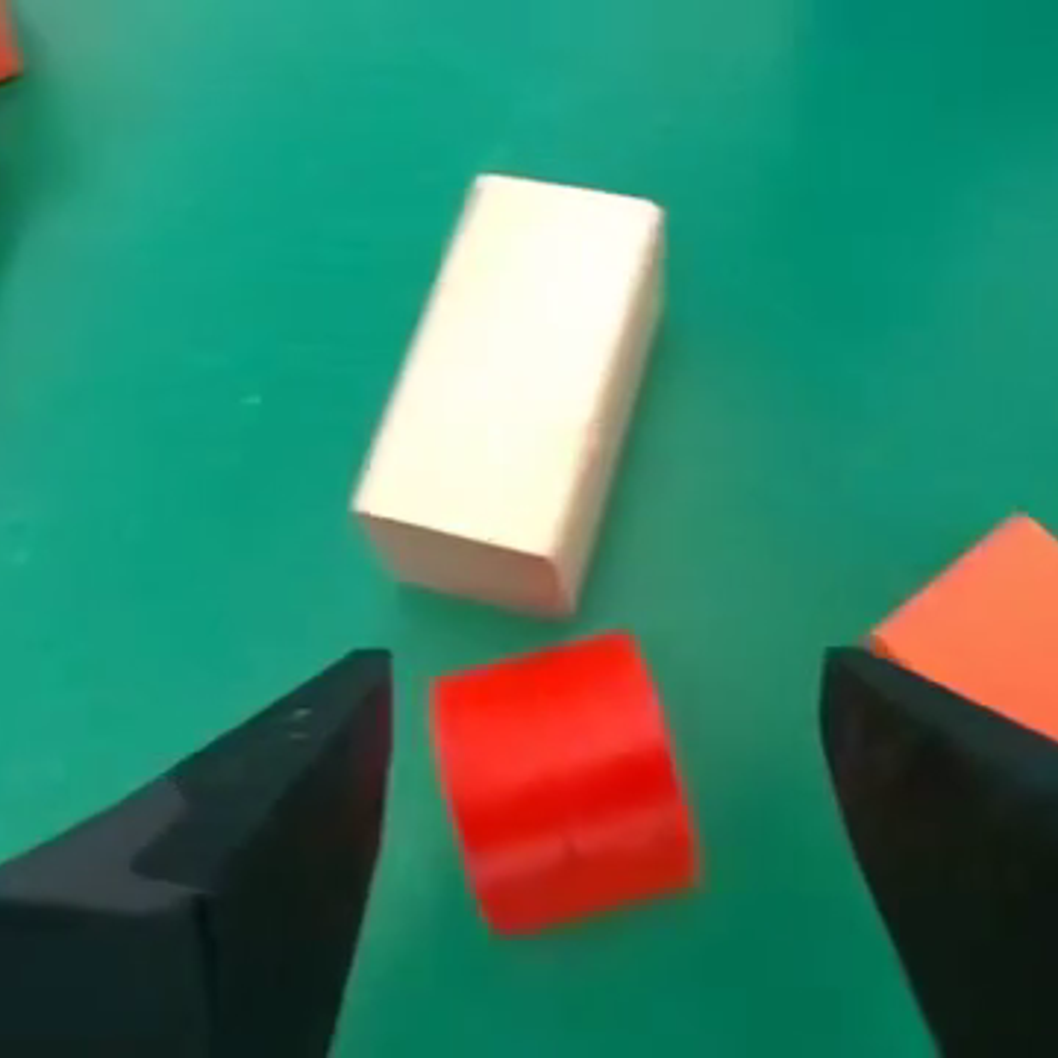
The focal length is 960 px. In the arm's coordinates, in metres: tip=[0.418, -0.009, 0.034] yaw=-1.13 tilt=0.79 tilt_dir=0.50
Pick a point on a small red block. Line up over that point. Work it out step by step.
Small red block: at (568, 777)
Spot straight below the gripper: (604, 733)
Gap right in the image ≈ -0.005 m
Gap up in the image ≈ -0.005 m
Image right, in the arm's axes = (cos(yaw), sin(yaw)) = (cos(-1.13), sin(-1.13)) = (0.427, -0.904)
Image up, in the arm's axes = (-sin(yaw), cos(yaw)) = (0.904, 0.427)
Move = gap right × image right + gap up × image up = -0.005 × (0.427, -0.904) + (-0.005) × (0.904, 0.427) = (-0.007, 0.002) m
Goal = tip + move = (0.418, -0.009) + (-0.007, 0.002) = (0.411, -0.007) m
Length of the move = √((-0.007)² + 0.002²) = 0.007 m
Lined up already (within 0.02 m)? 0.007 < 0.02, so yes
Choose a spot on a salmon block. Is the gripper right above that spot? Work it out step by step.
Salmon block: at (1038, 630)
Spot straight below the gripper: (604, 733)
Gap right in the image ≈ 0.061 m
Gap up in the image ≈ 0.015 m
Image right, in the arm's axes = (cos(yaw), sin(yaw)) = (cos(-1.13), sin(-1.13)) = (0.427, -0.904)
Image up, in the arm's axes = (-sin(yaw), cos(yaw)) = (0.904, 0.427)
Move = gap right × image right + gap up × image up = 0.061 × (0.427, -0.904) + 0.015 × (0.904, 0.427) = (0.040, -0.049) m
Goal = tip + move = (0.418, -0.009) + (0.040, -0.049) = (0.458, -0.058) m
Length of the move = √(0.040² + (-0.049)²) = 0.063 m
Lined up (within 0.02 m)? 0.063 ≥ 0.02, so no
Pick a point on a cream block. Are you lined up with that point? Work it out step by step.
Cream block: at (512, 389)
Spot straight below the gripper: (604, 733)
Gap right in the image ≈ -0.012 m
Gap up in the image ≈ 0.048 m
Image right, in the arm's axes = (cos(yaw), sin(yaw)) = (cos(-1.13), sin(-1.13)) = (0.427, -0.904)
Image up, in the arm's axes = (-sin(yaw), cos(yaw)) = (0.904, 0.427)
Move = gap right × image right + gap up × image up = -0.012 × (0.427, -0.904) + 0.048 × (0.904, 0.427) = (0.038, 0.031) m
Goal = tip + move = (0.418, -0.009) + (0.038, 0.031) = (0.456, 0.022) m
Length of the move = √(0.038² + 0.031²) = 0.049 m
Lined up (within 0.02 m)? 0.049 ≥ 0.02, so no
